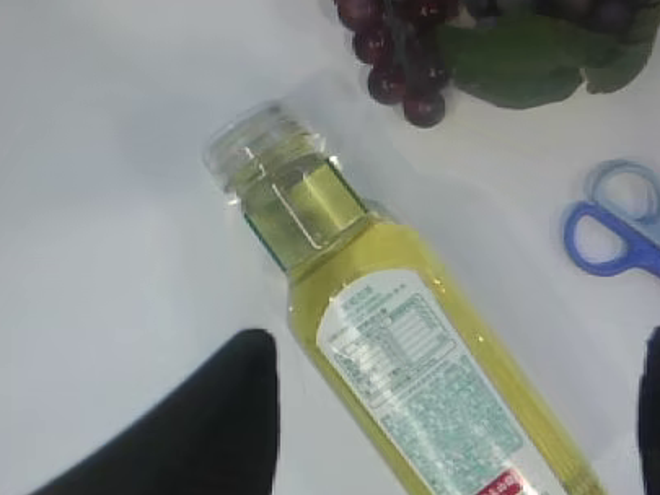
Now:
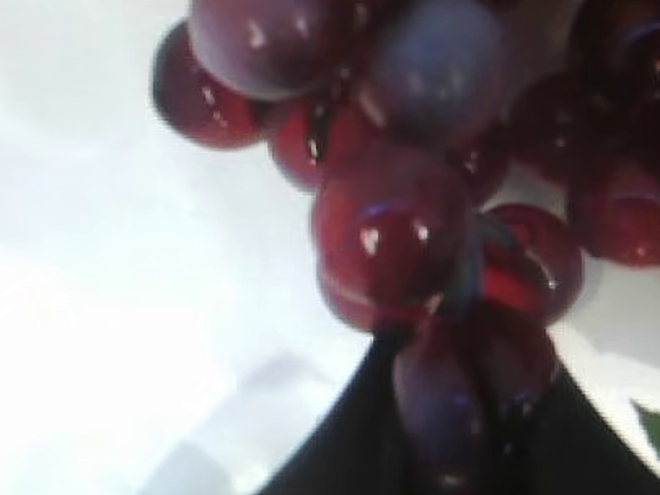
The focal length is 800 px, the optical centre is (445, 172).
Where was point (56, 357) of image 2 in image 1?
[230, 55]
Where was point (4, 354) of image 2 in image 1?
[209, 50]
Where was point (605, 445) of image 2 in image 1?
on the gripper
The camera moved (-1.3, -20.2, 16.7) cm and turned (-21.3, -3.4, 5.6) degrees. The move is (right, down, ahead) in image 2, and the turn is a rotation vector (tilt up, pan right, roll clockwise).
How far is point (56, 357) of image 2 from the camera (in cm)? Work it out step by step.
In image 1: (230, 55)
Lens distortion: small
Without the rotation = (230, 55) rotated by (21.3, 3.4, -5.6) degrees = (229, -254)
Parallax in y = -254 - 357 = -611 px
Pixels from centre = -254 - 172 = -426 px
Depth = (focal length * move down - pixels from centre * move ahead) / parallax = (800 * (-20.2) - (-426) * 16.7) / (-611) = (-16160 - (-7114.2)) / (-611) = -9045.8 / (-611) = 14.8 cm
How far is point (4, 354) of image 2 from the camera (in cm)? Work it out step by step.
In image 1: (209, 50)
Lens distortion: small
Without the rotation = (209, 50) rotated by (21.3, 3.4, -5.6) degrees = (205, -257)
Parallax in y = -257 - 354 = -611 px
Pixels from centre = -257 - 172 = -429 px
Depth = (focal length * move down - pixels from centre * move ahead) / parallax = (800 * (-20.2) - (-429) * 16.7) / (-611) = (-16160 - (-7164.3)) / (-611) = -8995.7 / (-611) = 14.7 cm
